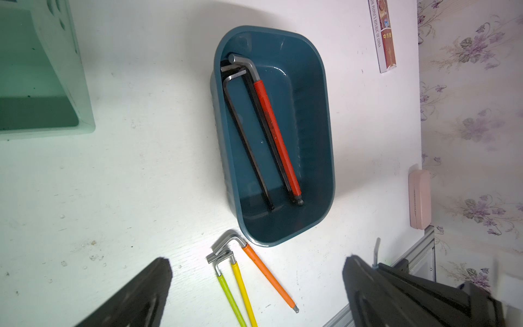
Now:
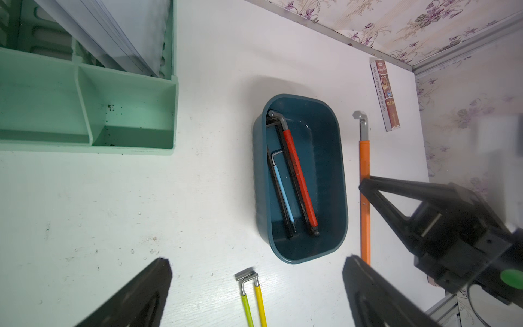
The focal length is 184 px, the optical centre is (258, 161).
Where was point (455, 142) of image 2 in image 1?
[453, 80]
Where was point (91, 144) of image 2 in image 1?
out of view
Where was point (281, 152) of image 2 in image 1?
[253, 111]
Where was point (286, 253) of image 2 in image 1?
[265, 234]
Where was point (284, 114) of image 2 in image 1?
[253, 58]
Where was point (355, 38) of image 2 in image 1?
out of view
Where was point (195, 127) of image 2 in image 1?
[123, 88]
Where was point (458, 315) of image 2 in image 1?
[433, 248]
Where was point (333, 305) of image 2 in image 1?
[319, 266]
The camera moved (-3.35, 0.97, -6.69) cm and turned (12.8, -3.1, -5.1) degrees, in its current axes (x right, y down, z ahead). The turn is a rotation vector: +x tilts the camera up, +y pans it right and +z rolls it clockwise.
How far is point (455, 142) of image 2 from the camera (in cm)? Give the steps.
Same point in image 1: (453, 80)
Lens distortion: small, but non-square pixels can throw off triangulation
Depth by eye: about 62.0 cm
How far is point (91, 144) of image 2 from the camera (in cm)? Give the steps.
Same point in image 1: out of view, so can't triangulate
Depth by eye: about 20.0 cm
